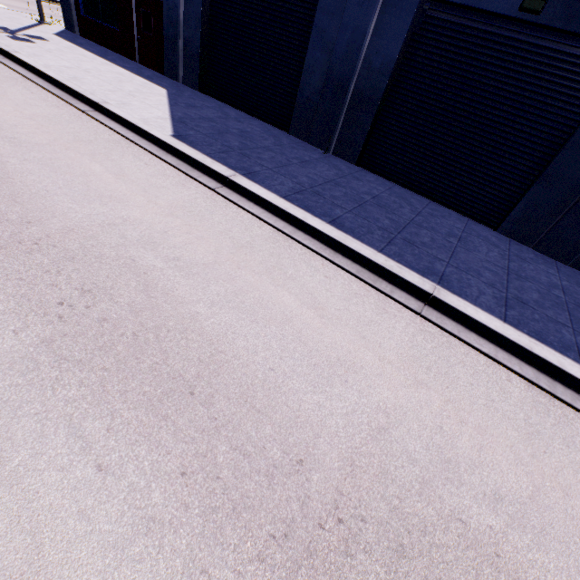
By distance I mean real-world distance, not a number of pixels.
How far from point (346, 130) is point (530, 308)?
25.5 feet

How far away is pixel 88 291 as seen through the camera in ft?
12.0

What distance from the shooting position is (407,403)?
3629mm

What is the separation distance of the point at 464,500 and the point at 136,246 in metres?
5.25

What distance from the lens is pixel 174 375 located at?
3.13 m

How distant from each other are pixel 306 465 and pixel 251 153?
26.1ft

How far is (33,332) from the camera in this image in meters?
3.09

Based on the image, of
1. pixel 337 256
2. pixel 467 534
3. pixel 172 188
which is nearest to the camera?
pixel 467 534

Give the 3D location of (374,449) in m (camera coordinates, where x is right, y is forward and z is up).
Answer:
(0.90, 3.09, -1.70)

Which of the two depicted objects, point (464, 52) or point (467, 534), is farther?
point (464, 52)

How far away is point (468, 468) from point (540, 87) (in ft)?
30.4

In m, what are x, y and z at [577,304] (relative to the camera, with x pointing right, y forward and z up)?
(6.37, 6.42, -0.31)

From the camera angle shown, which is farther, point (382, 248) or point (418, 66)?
point (418, 66)

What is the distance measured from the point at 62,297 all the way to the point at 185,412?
213 centimetres

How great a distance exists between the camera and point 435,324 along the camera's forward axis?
495 cm

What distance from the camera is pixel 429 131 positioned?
8.98 m

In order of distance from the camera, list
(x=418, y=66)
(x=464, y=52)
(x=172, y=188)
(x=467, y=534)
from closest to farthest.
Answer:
(x=467, y=534)
(x=172, y=188)
(x=464, y=52)
(x=418, y=66)

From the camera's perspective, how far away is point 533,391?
437cm

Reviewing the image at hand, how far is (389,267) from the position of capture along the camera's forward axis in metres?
5.43

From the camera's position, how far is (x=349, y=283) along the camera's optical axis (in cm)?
525

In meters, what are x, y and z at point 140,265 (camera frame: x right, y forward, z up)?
(-2.17, 4.22, 0.35)

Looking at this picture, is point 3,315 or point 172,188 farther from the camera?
point 172,188

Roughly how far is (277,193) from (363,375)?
4.62 metres
